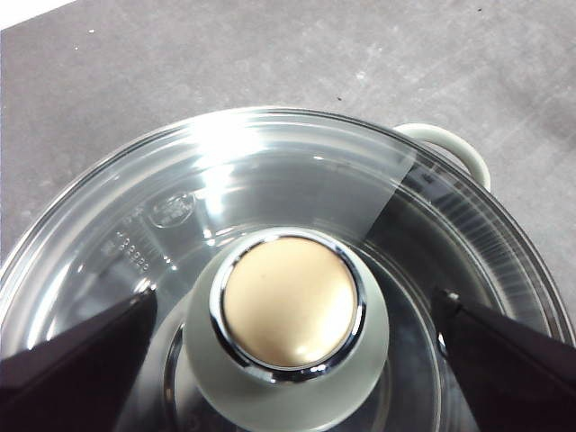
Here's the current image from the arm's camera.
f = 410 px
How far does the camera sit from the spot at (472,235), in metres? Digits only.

0.206

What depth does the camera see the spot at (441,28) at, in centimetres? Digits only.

46.1

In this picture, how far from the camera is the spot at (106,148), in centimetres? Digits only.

36.7

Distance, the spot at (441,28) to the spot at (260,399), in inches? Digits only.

18.2

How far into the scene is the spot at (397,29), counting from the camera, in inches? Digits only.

18.0

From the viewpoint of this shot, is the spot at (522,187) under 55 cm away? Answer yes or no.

Yes

